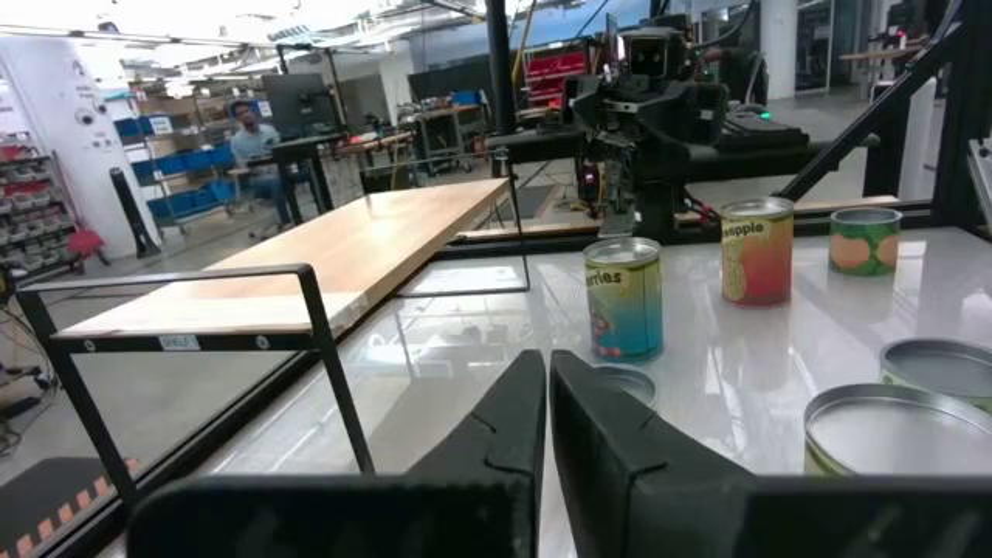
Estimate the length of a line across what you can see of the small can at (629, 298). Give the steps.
Actual size: about 6.2 cm
Opposite edges: (588, 301), (660, 297)
Apparent size = sqrt((660 - 588)^2 + (301 - 297)^2) = 72 px
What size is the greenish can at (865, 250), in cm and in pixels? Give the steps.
Actual size: about 7.5 cm
Opposite edges: (865, 208), (865, 275)
Apparent size = 275 - 208 = 67 px
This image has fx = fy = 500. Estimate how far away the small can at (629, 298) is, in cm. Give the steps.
Distance = focal length * actual size / apparent size = 500 * 6.2 / 72 = 43.1 cm
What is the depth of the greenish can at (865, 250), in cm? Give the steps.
Distance = focal length * actual size / apparent size = 500 * 7.5 / 67 = 56.0 cm
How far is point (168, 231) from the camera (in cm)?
503.9
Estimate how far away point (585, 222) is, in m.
0.862
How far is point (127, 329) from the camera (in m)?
0.293
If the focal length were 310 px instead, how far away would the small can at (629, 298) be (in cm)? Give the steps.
Distance = focal length * actual size / apparent size = 310 * 6.2 / 72 = 26.7 cm
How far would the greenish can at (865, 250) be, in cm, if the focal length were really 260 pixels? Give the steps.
Distance = focal length * actual size / apparent size = 260 * 7.5 / 67 = 29.1 cm
